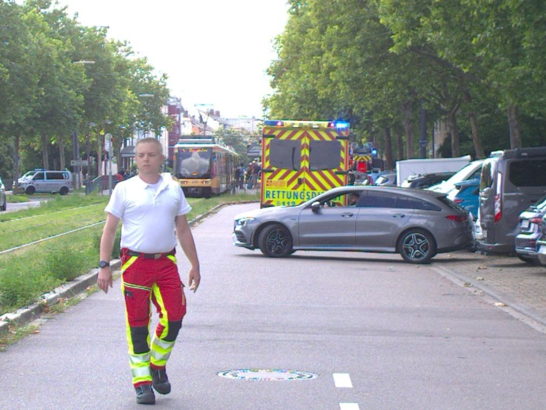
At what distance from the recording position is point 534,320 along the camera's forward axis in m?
20.8

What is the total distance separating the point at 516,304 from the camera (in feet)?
76.8

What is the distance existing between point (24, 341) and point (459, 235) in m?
19.4

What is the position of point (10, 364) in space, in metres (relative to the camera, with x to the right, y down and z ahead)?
(-2.07, 1.25, 14.62)

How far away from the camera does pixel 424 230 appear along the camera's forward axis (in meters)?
35.2

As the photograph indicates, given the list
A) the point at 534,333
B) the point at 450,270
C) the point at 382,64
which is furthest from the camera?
the point at 382,64

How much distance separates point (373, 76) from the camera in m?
76.6

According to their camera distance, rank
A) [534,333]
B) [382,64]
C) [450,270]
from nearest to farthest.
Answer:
1. [534,333]
2. [450,270]
3. [382,64]

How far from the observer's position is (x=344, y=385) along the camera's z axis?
44.9 ft

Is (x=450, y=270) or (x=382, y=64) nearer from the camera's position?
(x=450, y=270)

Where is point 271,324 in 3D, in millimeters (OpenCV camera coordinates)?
(-19, 1221, 19248)

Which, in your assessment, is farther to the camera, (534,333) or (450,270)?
(450,270)

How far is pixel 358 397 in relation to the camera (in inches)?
508

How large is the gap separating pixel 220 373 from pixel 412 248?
21.1 meters

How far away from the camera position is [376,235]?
35.3 meters

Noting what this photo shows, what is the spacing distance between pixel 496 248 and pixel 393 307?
455 inches

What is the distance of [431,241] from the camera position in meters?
35.2

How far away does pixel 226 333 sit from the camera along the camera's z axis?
714 inches

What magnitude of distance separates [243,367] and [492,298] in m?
10.3

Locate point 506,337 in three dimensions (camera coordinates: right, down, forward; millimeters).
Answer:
(2290, 1297, 18439)

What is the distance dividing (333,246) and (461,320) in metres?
14.9

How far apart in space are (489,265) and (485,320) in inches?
488
